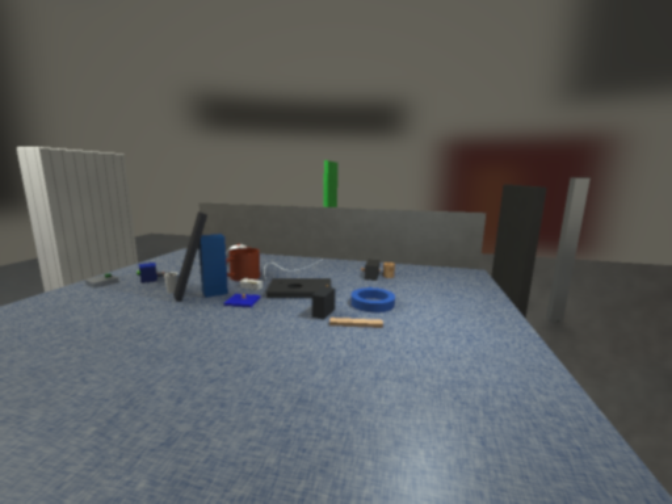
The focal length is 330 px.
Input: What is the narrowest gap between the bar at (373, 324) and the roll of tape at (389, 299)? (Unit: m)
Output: 0.058 m
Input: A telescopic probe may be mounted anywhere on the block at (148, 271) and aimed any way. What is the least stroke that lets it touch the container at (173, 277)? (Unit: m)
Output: 0.102 m
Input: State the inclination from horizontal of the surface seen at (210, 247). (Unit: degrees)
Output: 90°
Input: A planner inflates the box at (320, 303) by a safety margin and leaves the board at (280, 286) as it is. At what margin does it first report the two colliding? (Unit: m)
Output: 0.063 m
